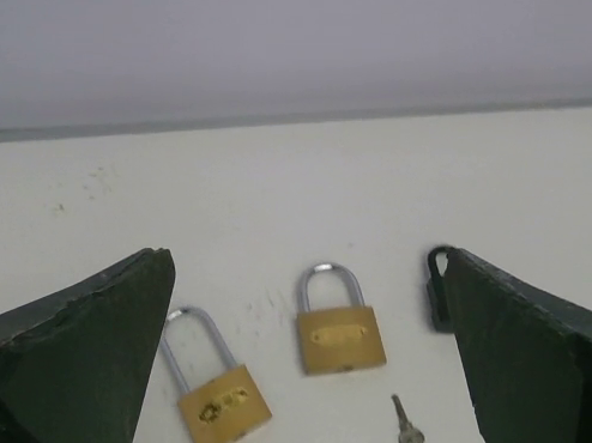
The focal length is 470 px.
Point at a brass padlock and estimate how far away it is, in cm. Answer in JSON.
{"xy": [340, 340], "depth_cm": 38.4}
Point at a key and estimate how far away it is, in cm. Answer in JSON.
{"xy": [412, 438], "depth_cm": 35.7}
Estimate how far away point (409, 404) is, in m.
0.374
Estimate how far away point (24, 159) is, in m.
0.482
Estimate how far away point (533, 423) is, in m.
0.089
